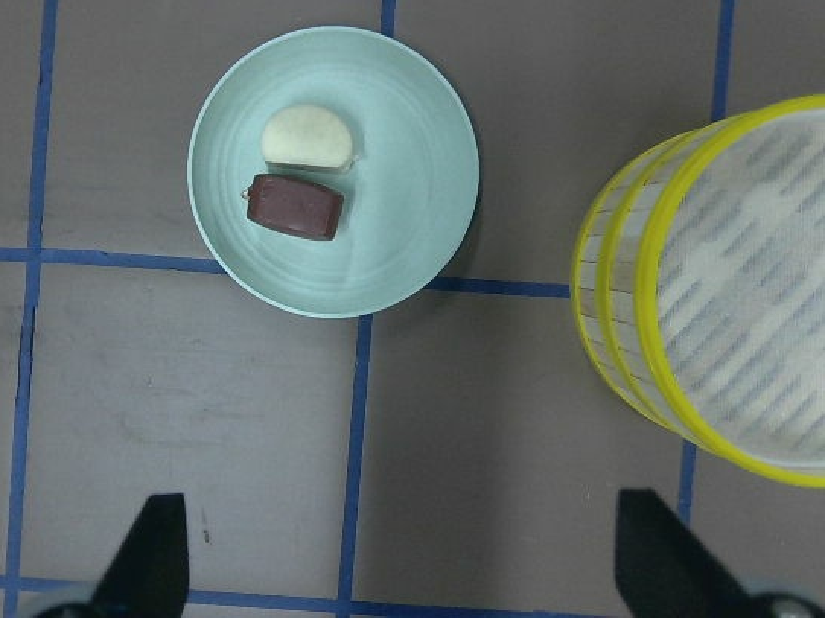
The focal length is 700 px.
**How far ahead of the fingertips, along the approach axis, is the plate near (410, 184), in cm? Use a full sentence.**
The remaining forward travel before the fingers are even with the plate near (410, 184) is 35.7 centimeters.

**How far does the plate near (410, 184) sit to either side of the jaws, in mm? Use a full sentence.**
To be in line with the plate near (410, 184), the fingertips should slide 37 millimeters right.

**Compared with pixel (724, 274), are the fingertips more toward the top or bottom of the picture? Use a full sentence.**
The fingertips are nearer the bottom of the picture than pixel (724, 274).

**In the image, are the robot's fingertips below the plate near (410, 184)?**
Yes.

